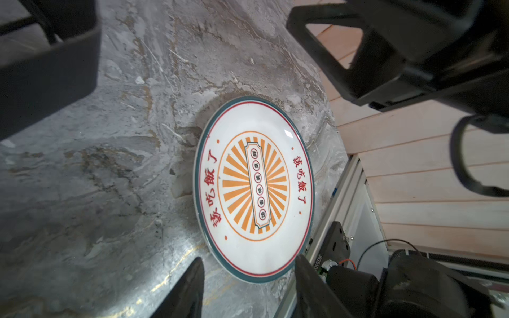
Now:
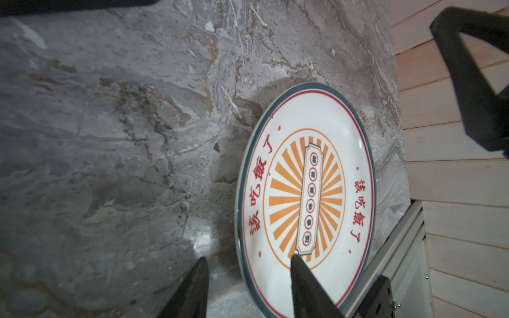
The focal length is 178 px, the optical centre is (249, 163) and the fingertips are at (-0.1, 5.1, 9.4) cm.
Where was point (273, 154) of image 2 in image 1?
[218, 162]
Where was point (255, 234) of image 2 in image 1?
[218, 225]
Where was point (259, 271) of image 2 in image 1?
[228, 250]
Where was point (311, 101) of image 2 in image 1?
[239, 112]
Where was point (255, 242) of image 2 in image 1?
[219, 230]
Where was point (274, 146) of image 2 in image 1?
[217, 155]
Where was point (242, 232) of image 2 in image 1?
[207, 227]
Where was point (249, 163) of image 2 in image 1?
[199, 177]
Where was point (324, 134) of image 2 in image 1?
[258, 131]
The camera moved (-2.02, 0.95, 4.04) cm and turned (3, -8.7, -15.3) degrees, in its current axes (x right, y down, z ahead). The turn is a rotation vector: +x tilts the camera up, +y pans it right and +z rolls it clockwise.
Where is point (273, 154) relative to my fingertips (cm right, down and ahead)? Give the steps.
In image 1: (218, 162)
Lens distortion: small
Without the rotation = (218, 162) rotated by (-3, 8.7, 15.3) degrees = (245, 167)
Parallax in x = 245 - 273 = -28 px
Pixels from centre = 245 - 249 = -4 px
Depth = (focal length * move right - pixels from centre * move ahead) / parallax = (178 * (-2.02) - (-4) * 4.04) / (-28) = (-359.56 - (-16.16)) / (-28) = -343.4 / (-28) = 12.3 cm
Right of the camera = (x - centre x) * depth / focal length = (273 - 249) * 12.3 / 178 = 1.7 cm
Down from the camera = (y - centre y) * depth / focal length = (154 - 163) * 12.3 / 178 = -0.6 cm
Offset = (right, down, depth) - fingertips = (1.7, -0.6, 12.3) - (-0.1, 5.1, 9.4) = (1.8, -5.7, 2.9) cm
Between the fingers? no
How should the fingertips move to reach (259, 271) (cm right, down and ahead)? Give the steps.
In image 1: (228, 250)
Lens distortion: small, but non-square pixels can throw off triangulation
Estimated depth ≈ 11.4 cm
Right of the camera ≈ 0.7 cm
Down from the camera ≈ 6.4 cm
Offset = (right, down, depth) - fingertips = (0.7, 6.4, 11.4) - (-0.1, 5.1, 9.4) = (0.8, 1.3, 2.0) cm
Between the fingers? no
